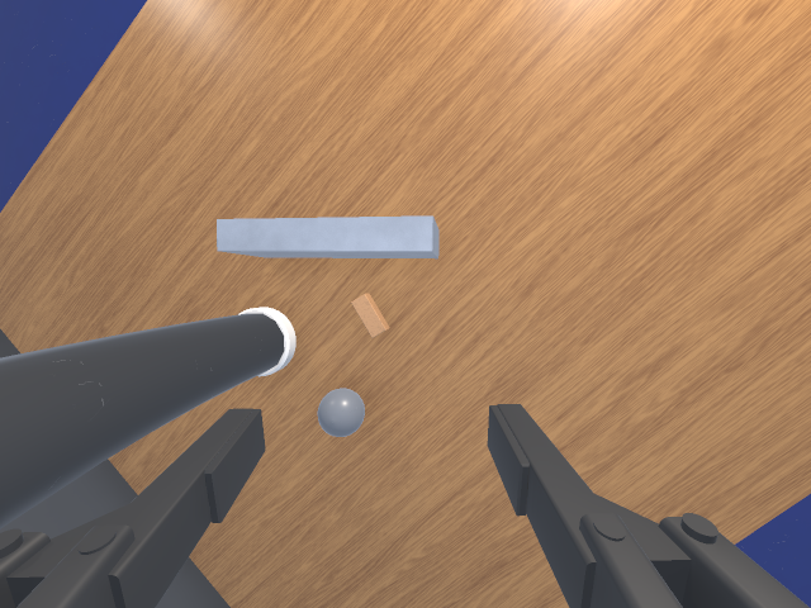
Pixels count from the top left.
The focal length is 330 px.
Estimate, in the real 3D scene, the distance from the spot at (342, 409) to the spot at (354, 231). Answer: 7.9 inches.
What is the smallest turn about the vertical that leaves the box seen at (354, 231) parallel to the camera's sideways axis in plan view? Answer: 1°.
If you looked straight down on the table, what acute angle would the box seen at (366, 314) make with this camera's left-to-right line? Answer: 59°.
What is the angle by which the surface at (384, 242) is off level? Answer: 0°.
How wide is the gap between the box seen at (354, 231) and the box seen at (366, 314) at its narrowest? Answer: 1.7 inches.
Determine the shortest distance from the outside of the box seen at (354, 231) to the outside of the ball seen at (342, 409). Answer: 6.3 inches.
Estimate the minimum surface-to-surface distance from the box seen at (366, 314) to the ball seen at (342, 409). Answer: 2.7 inches.
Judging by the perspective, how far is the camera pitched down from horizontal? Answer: 80°.
